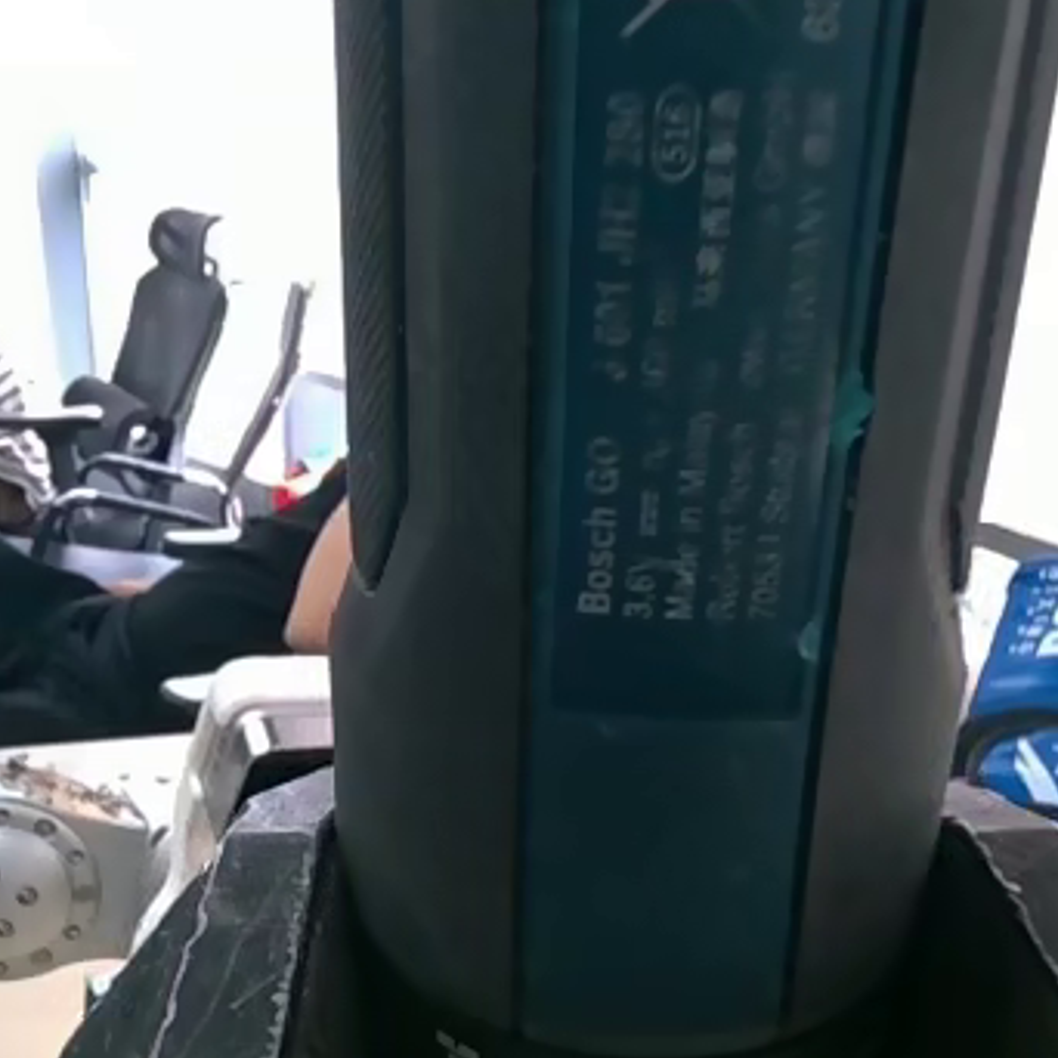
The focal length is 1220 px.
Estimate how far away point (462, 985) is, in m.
0.07
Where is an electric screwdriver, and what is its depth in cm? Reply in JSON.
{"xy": [679, 292], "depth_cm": 5.6}
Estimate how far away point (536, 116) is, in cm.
5.5
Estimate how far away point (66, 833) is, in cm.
33.9
